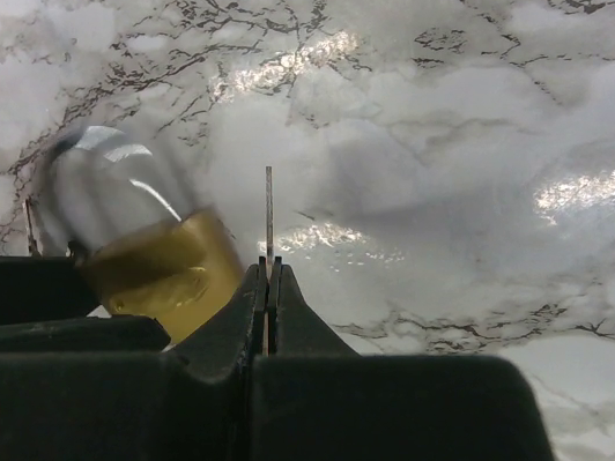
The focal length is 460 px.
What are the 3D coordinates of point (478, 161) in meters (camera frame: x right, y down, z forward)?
(0.054, -0.022, 0.145)

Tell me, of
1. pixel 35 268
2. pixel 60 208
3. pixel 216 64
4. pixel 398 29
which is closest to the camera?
pixel 398 29

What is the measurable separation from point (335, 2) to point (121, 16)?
86 mm

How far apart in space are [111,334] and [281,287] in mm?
58

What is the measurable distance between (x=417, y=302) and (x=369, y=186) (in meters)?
0.048

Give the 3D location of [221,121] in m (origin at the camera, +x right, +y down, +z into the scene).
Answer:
(-0.033, -0.042, 0.172)

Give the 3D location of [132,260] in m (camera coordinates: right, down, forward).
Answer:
(-0.074, 0.013, 0.188)

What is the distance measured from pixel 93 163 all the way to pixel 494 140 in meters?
0.167

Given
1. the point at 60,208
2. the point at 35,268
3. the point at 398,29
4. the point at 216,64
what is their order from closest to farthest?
the point at 398,29
the point at 216,64
the point at 35,268
the point at 60,208

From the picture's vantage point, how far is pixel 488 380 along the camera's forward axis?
0.034m

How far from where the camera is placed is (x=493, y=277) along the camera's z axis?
0.519 feet

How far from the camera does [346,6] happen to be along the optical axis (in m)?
0.141

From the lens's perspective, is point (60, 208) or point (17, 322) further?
point (60, 208)

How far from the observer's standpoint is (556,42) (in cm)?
12.6

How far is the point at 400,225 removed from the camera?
16.3 centimetres

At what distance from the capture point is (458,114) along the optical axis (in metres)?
0.142

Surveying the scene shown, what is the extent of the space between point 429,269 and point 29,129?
0.629ft

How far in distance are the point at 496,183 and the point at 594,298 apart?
49 millimetres

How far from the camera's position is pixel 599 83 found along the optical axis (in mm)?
126

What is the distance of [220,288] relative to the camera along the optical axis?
18.4cm

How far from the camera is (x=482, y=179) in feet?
0.482

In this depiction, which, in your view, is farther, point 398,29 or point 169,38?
point 169,38

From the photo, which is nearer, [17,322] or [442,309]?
[442,309]
